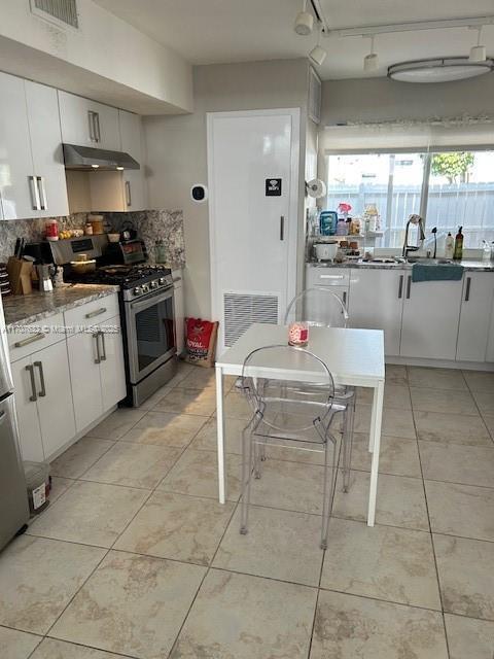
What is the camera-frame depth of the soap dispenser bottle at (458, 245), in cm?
439.1
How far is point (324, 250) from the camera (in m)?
4.30
